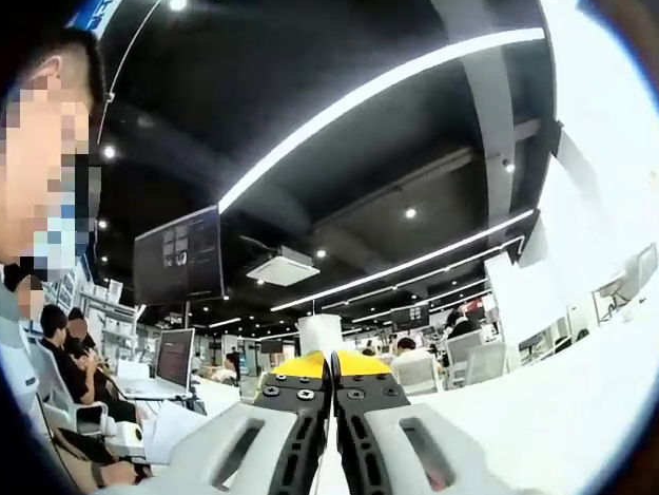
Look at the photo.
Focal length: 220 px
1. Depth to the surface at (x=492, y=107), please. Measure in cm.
147.1 cm.
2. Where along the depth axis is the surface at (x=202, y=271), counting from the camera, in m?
The surface at (x=202, y=271) sits about 0.724 m away.
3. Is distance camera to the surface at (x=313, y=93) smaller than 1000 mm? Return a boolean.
False
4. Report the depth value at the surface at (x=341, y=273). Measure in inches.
About 184.4 in from the camera.
